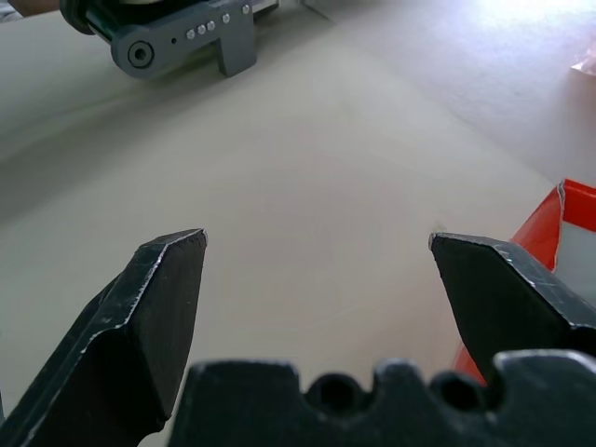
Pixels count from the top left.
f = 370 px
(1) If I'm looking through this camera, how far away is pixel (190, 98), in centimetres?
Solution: 34.4 centimetres
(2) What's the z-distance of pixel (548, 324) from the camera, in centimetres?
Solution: 6.1 centimetres
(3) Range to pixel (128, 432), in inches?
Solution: 2.5 inches
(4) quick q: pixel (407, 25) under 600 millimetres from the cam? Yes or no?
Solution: yes
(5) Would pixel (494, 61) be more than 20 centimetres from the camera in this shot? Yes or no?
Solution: yes
